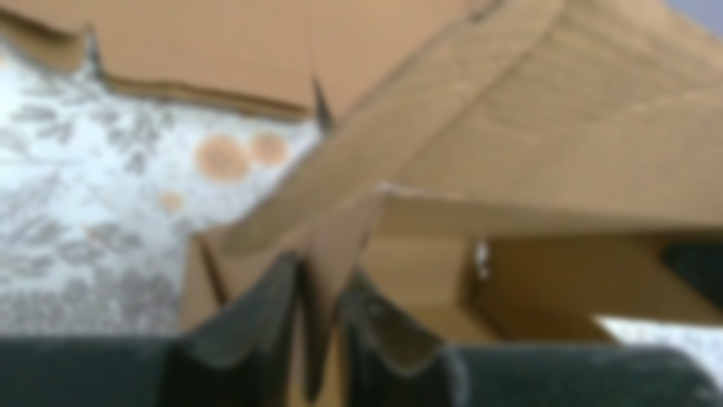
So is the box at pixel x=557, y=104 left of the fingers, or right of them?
My answer: right.
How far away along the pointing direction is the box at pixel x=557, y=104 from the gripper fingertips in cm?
0.5 cm in the pointing direction.
